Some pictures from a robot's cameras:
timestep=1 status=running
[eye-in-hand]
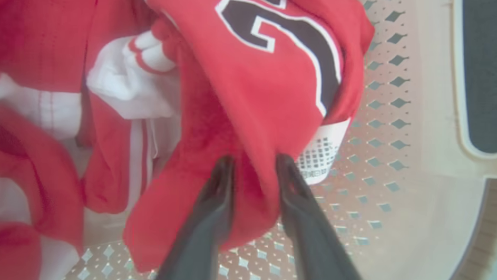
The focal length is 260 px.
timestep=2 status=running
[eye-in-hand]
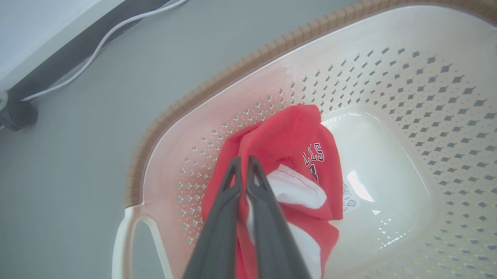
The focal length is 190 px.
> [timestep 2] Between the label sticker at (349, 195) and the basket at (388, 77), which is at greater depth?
the label sticker
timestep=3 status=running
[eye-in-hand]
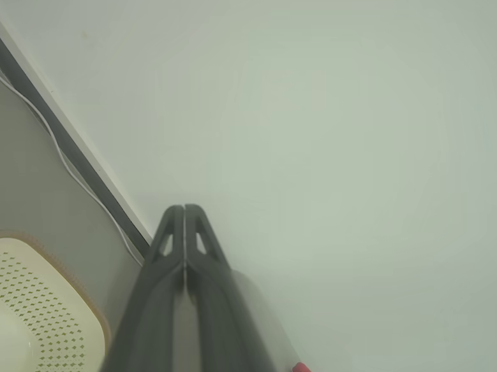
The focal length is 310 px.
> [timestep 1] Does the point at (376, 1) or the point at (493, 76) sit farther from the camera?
the point at (493, 76)
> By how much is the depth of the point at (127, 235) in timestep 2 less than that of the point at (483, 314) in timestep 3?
87.4 centimeters
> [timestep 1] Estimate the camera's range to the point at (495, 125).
20.9 centimeters
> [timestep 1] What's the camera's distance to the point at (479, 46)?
20.6 centimeters
